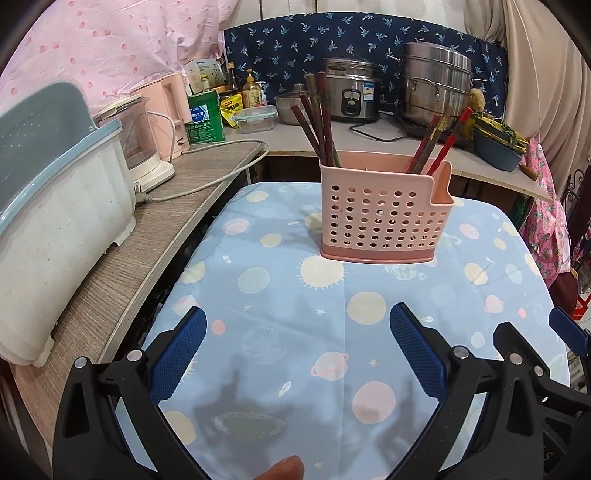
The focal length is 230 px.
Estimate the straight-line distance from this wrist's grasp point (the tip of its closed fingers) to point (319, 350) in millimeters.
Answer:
139

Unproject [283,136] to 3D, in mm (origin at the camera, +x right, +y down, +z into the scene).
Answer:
(-40, -329, 670)

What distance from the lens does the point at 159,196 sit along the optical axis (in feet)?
1.296

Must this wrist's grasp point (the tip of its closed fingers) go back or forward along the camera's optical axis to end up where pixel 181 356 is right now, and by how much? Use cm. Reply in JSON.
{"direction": "back", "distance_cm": 5.1}

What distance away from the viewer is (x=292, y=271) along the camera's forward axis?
320mm

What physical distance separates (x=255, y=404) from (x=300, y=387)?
0.052 m

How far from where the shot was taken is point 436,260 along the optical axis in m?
0.311

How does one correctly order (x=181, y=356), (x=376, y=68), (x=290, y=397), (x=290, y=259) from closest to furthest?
(x=181, y=356)
(x=290, y=397)
(x=290, y=259)
(x=376, y=68)

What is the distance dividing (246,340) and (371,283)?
0.582ft

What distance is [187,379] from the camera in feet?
0.676

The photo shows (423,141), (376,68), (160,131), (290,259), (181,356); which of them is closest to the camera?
(181,356)

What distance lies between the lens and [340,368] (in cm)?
21.5

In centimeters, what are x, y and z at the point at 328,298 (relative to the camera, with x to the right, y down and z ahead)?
(4.1, 7.5, 28.4)

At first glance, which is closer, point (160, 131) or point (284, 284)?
point (284, 284)

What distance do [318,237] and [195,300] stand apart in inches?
8.48

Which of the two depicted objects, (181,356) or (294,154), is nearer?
(181,356)

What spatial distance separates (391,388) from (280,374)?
12.1 cm

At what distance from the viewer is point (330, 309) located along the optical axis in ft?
0.890

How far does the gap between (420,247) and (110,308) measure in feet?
1.420

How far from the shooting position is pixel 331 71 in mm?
657

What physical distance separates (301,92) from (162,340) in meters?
0.861

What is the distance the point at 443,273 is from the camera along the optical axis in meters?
0.290

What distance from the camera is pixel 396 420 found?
161 mm

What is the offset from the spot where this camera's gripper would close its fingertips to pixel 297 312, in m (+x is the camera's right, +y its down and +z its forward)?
(0.001, 0.055, 0.142)

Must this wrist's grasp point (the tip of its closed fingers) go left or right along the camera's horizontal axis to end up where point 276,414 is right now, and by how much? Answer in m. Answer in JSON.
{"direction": "left", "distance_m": 0.020}

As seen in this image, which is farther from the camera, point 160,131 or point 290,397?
point 160,131

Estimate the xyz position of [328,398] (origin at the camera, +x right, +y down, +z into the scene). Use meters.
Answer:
(0.033, 0.164, 0.192)
